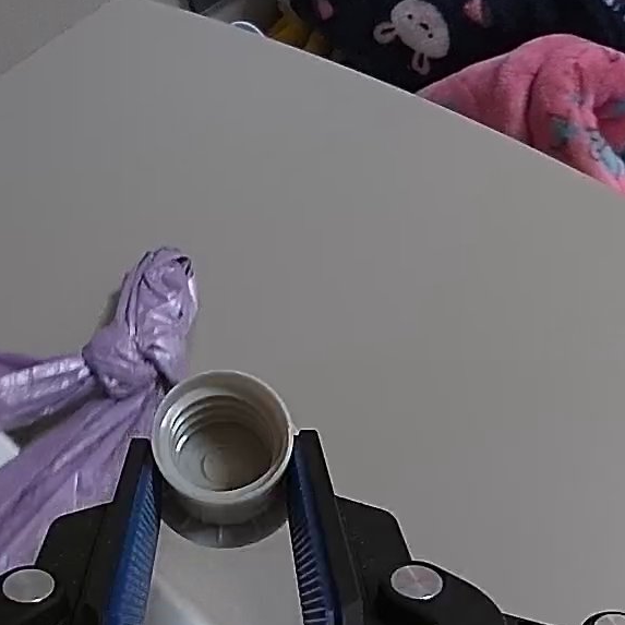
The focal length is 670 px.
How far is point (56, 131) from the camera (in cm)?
36.5
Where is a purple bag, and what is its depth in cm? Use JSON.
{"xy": [50, 398], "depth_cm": 21.4}
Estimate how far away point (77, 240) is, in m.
0.300
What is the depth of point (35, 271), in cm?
29.7
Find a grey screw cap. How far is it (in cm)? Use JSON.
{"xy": [221, 447], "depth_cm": 11.8}
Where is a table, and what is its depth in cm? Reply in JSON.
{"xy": [443, 256], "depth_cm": 23.7}
